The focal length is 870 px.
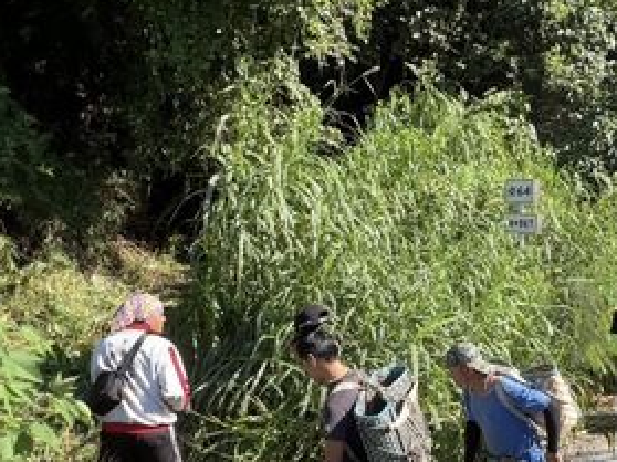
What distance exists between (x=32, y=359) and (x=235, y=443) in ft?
4.48

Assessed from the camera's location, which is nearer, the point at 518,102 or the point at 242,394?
the point at 242,394

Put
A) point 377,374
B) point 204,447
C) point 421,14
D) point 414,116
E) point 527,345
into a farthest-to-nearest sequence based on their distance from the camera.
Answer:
point 421,14, point 414,116, point 527,345, point 204,447, point 377,374

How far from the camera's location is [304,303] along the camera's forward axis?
567 cm

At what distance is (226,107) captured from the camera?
8.10 metres

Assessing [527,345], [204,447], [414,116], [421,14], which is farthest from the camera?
[421,14]

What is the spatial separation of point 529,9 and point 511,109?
147cm

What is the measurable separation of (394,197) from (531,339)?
1.57m

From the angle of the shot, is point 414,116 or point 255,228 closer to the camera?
point 255,228

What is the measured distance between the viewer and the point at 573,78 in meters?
10.9

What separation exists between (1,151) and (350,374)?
165 inches

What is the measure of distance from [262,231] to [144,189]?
382 centimetres

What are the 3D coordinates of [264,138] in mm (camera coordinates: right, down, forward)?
(-346, -760, 7307)

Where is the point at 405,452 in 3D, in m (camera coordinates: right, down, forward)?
(0.45, 1.02, 3.94)

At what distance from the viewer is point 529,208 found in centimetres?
698

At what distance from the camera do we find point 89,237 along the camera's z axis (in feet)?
27.5

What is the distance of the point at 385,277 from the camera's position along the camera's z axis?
19.4ft

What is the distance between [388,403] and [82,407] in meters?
1.42

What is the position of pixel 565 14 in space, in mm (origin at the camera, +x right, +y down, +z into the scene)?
(3275, -2787, 10876)

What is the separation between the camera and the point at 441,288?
6108mm

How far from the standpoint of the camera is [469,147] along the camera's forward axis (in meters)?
8.22

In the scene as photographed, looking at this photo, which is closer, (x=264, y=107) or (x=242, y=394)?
(x=242, y=394)

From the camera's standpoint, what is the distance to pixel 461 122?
854 cm
